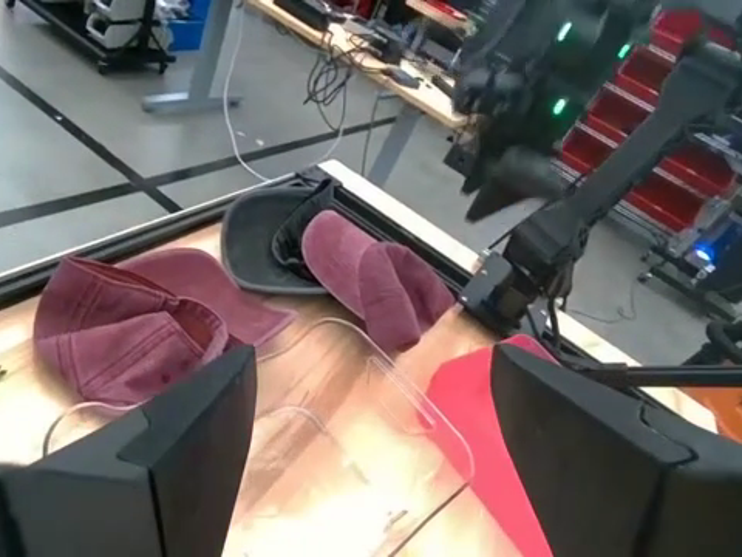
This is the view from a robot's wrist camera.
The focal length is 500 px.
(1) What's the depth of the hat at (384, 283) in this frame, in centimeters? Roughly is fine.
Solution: 57 centimeters
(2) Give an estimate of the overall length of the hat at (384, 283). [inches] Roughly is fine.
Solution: 8 inches
